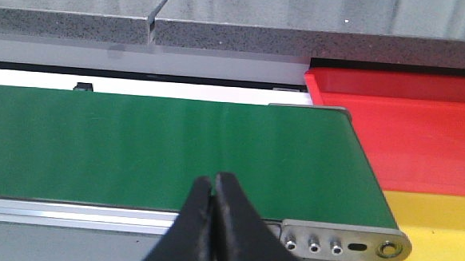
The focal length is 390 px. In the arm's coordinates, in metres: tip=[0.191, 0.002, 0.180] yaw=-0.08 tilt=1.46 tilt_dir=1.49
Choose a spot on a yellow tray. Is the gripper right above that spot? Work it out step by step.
Yellow tray: at (434, 219)
Where the gripper would land: below the picture
Error right in the picture ~ 0.192 m
Error up in the picture ~ 0.169 m
Picture right, in the arm's axes = (cos(yaw), sin(yaw)) = (cos(-0.08), sin(-0.08)) = (0.997, -0.080)
Picture up, in the arm's axes = (-sin(yaw), cos(yaw)) = (0.080, 0.997)
Move = error right * picture right + error up * picture up = 0.192 * (0.997, -0.080) + 0.169 * (0.080, 0.997) = (0.205, 0.153) m
Target = tip + move = (0.191, 0.002) + (0.205, 0.153) = (0.396, 0.155) m
Length of the move = sqrt(0.205**2 + 0.153**2) = 0.256 m
Lined up (within 0.02 m)? 0.256 >= 0.02, so no
